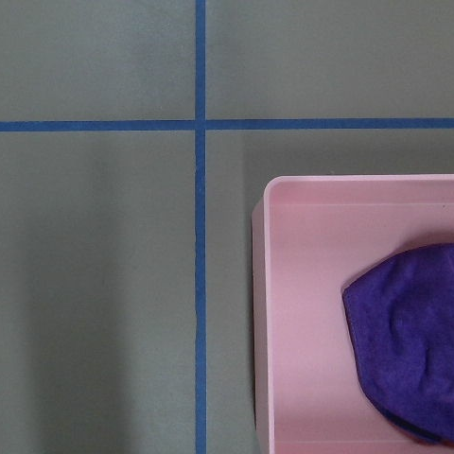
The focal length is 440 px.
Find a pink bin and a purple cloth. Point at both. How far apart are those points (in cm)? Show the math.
Pink bin: at (323, 229), depth ≈ 41.7 cm
Purple cloth: at (404, 307), depth ≈ 38.4 cm
Offset across the image ≈ 9.1 cm
Depth offset = 41.7 − 38.4 = 3.3 cm
Distance = √(offset across the image² + depth offset²) = √(9.1² + 3.3²) = 9.7 cm
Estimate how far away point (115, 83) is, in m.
0.433
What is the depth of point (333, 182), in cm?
32.3
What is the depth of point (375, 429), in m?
0.406
